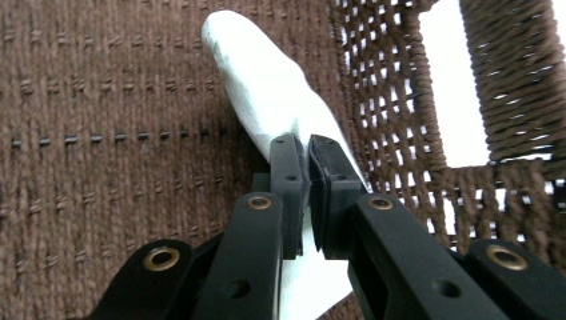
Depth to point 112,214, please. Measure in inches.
5.6
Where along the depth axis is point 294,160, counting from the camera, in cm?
9.3
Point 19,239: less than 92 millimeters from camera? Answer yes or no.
No.
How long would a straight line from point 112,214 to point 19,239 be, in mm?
37
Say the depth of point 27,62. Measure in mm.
139
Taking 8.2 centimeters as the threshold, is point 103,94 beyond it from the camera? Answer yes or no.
Yes.
